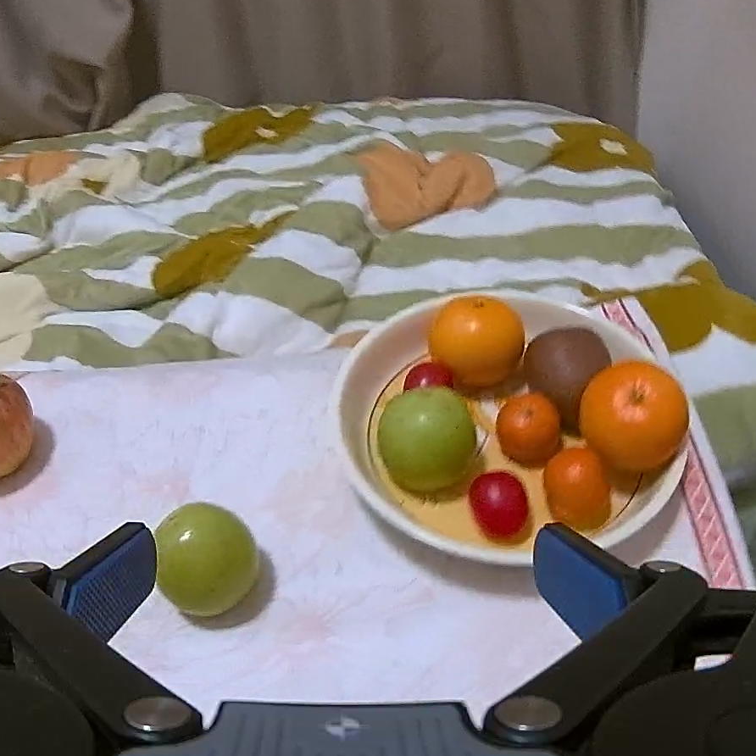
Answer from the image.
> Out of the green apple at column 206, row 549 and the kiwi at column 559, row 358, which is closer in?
the green apple
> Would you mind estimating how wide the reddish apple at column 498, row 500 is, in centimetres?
about 2.7 cm
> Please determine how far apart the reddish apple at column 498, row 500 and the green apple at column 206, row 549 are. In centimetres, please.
about 14.0 cm
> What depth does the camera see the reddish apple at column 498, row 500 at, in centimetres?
about 29.7 cm
